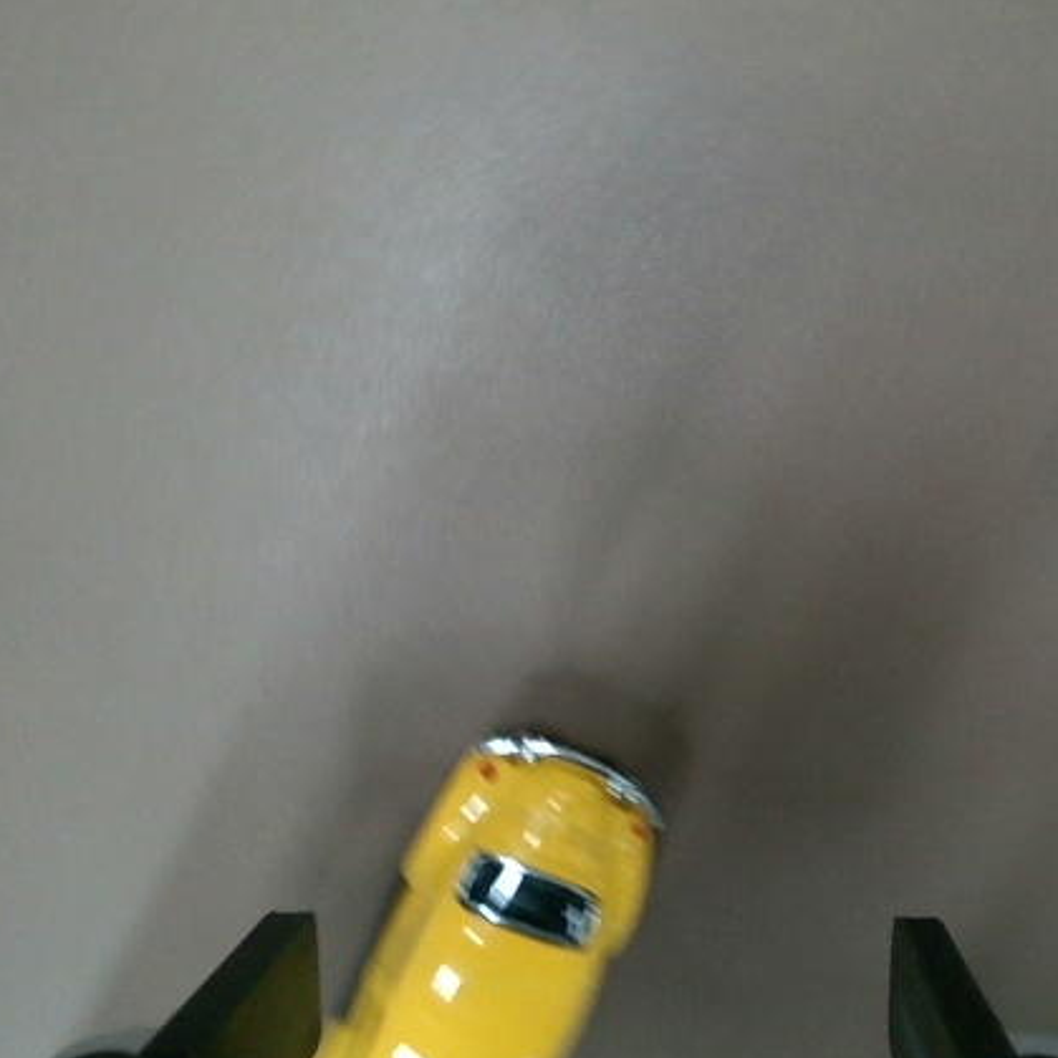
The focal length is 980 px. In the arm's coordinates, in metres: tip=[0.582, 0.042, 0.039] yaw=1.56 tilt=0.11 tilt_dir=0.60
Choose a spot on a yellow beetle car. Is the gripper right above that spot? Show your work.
Yellow beetle car: pixel (529, 857)
Where the gripper would land: (607, 911)
Gap right in the picture ~ -0.013 m
Gap up in the picture ~ 0.012 m
Picture right, in the arm's axes = (cos(yaw), sin(yaw)) = (cos(1.56), sin(1.56)) = (0.011, 1.000)
Picture up, in the arm's axes = (-sin(yaw), cos(yaw)) = (-1.000, 0.011)
Move = gap right * picture right + gap up * picture up = -0.013 * (0.011, 1.000) + 0.012 * (-1.000, 0.011) = (-0.012, -0.013) m
Target = tip + move = (0.582, 0.042) + (-0.012, -0.013) = (0.570, 0.029) m
Distance to move = sqrt((-0.012)**2 + (-0.013)**2) = 0.018 m
Lined up (within 0.02 m)? 0.018 < 0.02, so yes
